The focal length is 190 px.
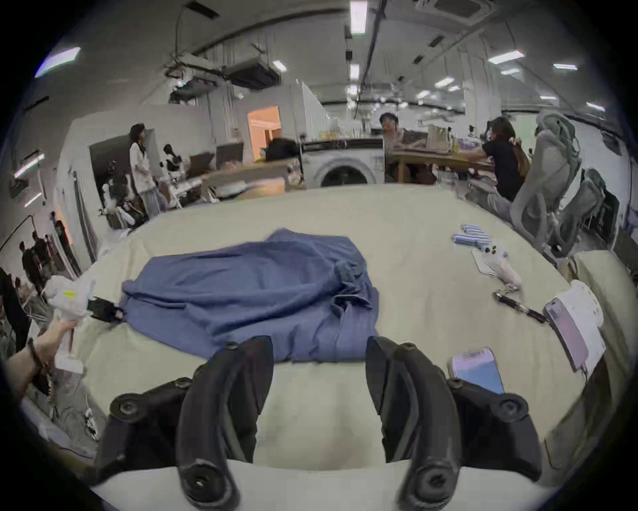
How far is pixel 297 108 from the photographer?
470.6 centimetres

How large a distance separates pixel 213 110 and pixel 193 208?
5.76 metres

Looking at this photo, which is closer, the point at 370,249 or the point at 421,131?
the point at 370,249

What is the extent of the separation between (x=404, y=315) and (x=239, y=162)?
5.589 ft

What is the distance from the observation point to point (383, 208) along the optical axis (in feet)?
2.11

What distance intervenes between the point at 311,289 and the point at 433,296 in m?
0.20

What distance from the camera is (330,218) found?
1.973ft

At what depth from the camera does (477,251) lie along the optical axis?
353 mm

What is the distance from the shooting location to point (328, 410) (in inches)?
6.33

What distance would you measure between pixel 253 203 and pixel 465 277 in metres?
0.93

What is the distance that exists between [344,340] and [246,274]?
9.54 inches

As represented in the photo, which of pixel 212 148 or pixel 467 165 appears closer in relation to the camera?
pixel 467 165

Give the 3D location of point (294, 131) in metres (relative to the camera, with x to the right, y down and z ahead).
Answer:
(-0.767, -3.907, 5.083)

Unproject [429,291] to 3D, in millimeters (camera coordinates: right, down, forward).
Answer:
(188, 61, 285)

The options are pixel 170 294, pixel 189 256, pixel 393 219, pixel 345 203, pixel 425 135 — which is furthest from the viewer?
pixel 425 135

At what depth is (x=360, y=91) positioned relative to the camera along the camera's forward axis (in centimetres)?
570.4

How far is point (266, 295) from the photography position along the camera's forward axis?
0.29 m

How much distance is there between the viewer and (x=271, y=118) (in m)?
4.90

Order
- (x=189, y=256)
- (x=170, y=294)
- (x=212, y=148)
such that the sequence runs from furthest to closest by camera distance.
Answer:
1. (x=212, y=148)
2. (x=189, y=256)
3. (x=170, y=294)

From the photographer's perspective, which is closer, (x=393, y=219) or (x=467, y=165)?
(x=393, y=219)

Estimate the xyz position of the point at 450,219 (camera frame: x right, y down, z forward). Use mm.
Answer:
(435, -121, 523)

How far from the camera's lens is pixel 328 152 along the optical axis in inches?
46.37

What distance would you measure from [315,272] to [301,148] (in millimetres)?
1173
